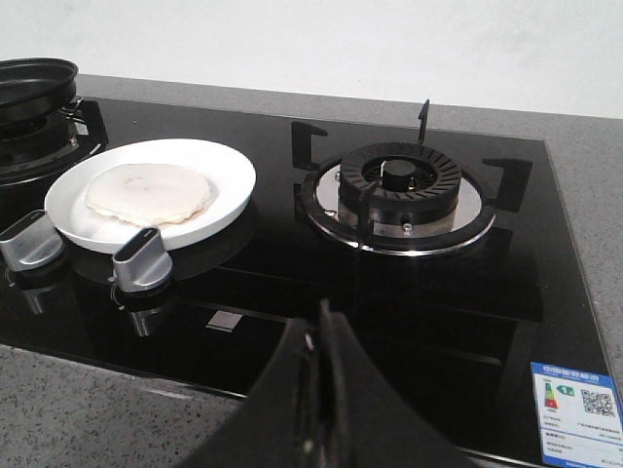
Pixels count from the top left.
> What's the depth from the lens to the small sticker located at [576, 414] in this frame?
approximately 0.270 metres
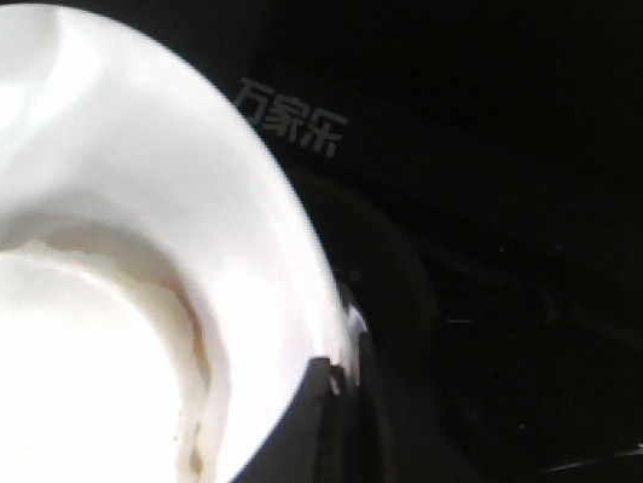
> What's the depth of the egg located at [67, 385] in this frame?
approximately 0.158 metres
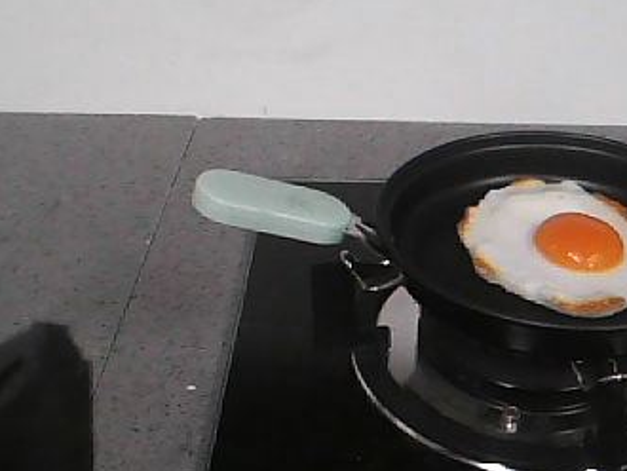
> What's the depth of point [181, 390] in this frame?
approximately 0.458 metres
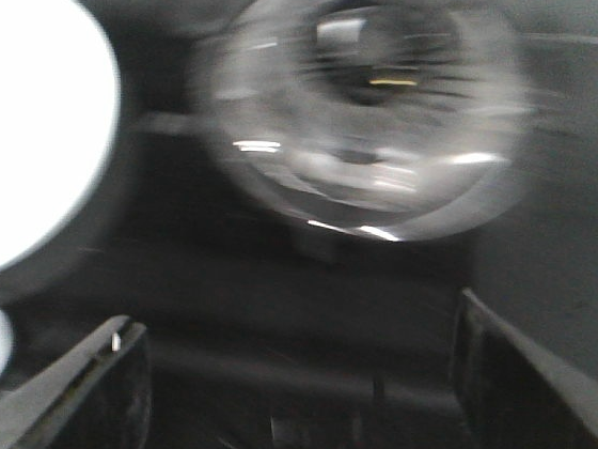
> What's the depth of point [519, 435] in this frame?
approximately 0.085 metres
